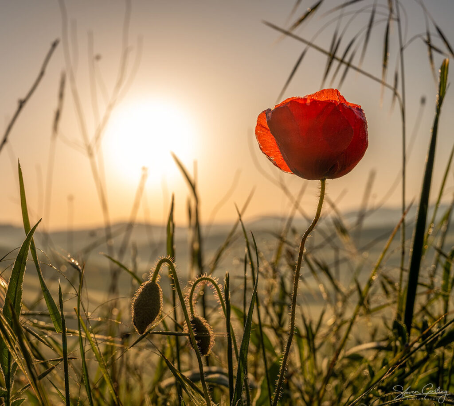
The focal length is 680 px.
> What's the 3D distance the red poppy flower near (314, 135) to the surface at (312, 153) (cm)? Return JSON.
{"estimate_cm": 0.8}
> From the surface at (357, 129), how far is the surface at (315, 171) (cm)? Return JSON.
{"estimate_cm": 2.5}
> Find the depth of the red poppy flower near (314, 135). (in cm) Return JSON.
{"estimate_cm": 29.2}
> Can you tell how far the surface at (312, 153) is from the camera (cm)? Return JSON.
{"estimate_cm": 29.2}
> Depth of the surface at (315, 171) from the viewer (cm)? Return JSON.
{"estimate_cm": 29.5}
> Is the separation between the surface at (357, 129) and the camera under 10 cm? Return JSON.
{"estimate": false}
